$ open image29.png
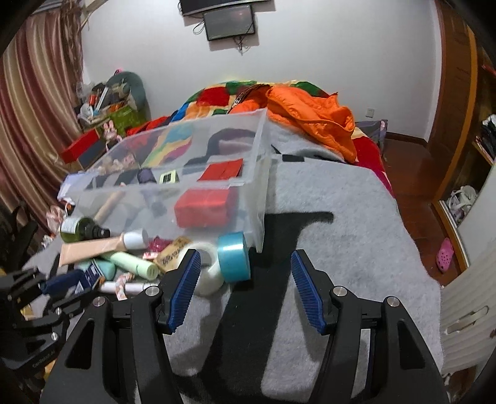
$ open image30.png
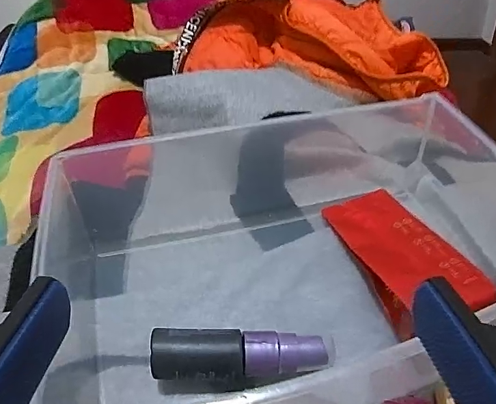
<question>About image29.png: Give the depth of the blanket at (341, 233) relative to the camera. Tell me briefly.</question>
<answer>161 millimeters.</answer>
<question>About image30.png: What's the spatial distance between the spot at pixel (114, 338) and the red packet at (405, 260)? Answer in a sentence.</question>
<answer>It comes to 172 millimeters.</answer>
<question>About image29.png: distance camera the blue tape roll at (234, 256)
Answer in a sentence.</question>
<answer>The camera is 130 millimeters from the blue tape roll at (234, 256).</answer>
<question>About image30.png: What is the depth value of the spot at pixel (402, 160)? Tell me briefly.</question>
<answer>Roughly 293 millimeters from the viewpoint.</answer>
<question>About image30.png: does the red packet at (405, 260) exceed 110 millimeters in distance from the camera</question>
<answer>Yep.</answer>
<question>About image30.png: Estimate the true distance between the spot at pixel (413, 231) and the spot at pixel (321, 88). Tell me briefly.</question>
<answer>Looks like 261 millimeters.</answer>
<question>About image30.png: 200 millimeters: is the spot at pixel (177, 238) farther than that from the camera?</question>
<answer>Yep.</answer>
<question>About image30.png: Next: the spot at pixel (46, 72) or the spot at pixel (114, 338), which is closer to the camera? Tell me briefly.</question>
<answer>The spot at pixel (114, 338).</answer>
